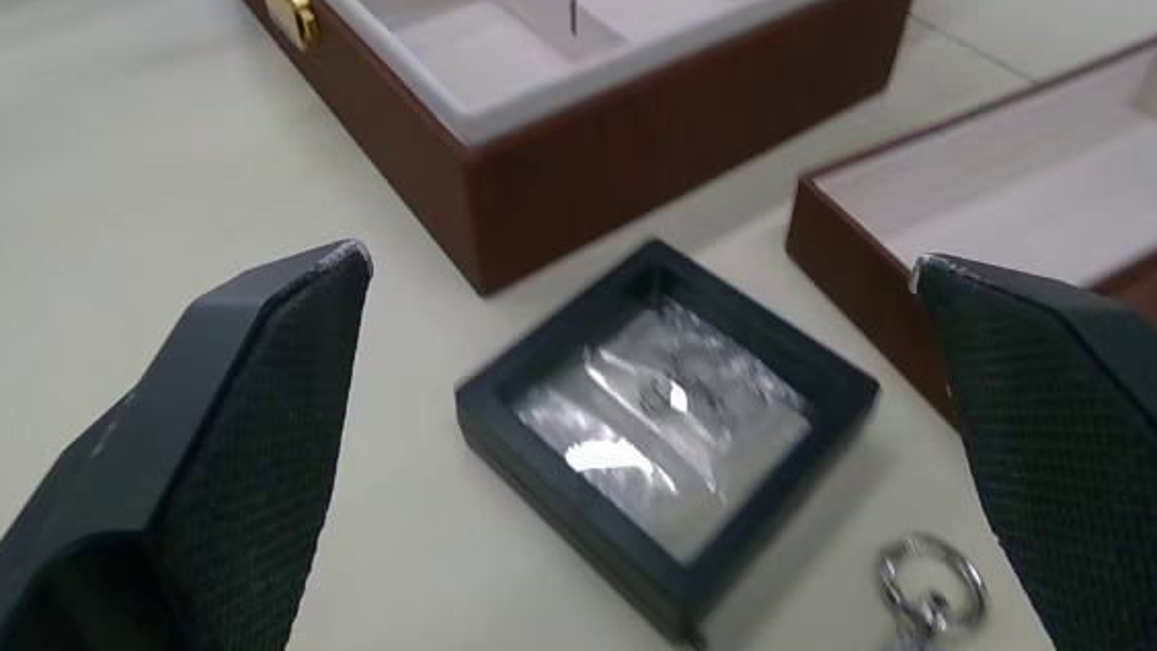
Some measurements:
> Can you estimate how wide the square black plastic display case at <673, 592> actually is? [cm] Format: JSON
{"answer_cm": 6.9}
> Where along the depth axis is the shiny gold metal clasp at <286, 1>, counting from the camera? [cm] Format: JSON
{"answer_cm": 25.0}
